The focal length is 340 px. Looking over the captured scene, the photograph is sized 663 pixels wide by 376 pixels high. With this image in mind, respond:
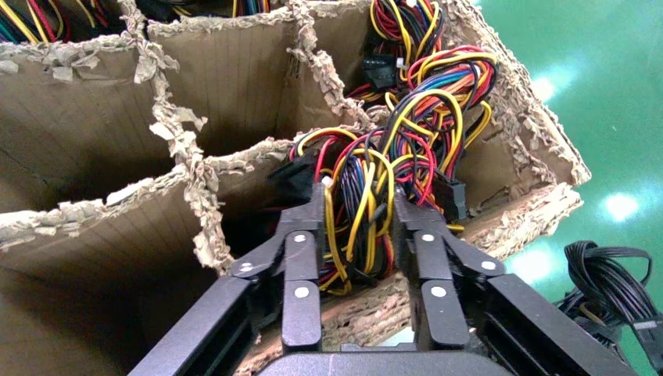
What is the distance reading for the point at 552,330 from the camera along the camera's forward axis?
0.07m

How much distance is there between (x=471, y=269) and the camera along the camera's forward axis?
0.300 feet

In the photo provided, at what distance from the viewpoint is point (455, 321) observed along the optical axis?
7.3 centimetres

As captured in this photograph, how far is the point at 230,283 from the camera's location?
0.09 m

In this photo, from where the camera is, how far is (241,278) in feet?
0.29

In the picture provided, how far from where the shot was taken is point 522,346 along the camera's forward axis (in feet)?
0.25
